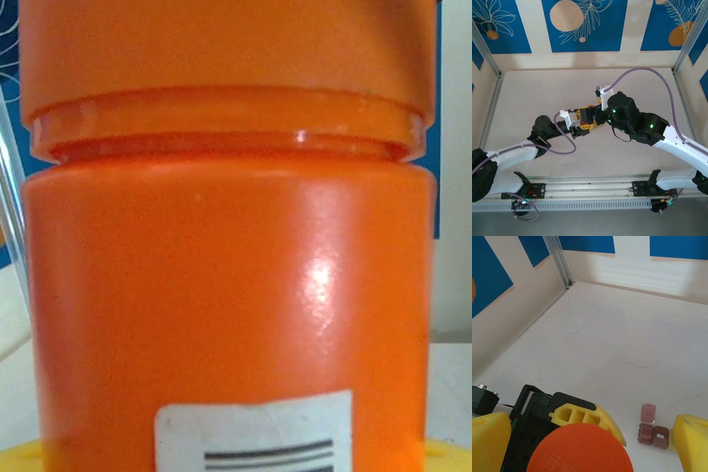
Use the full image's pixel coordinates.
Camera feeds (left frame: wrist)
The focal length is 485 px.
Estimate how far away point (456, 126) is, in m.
0.58
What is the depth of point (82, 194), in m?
0.05
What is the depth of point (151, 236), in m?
0.05
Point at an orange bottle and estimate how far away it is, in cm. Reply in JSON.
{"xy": [226, 287], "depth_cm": 5.0}
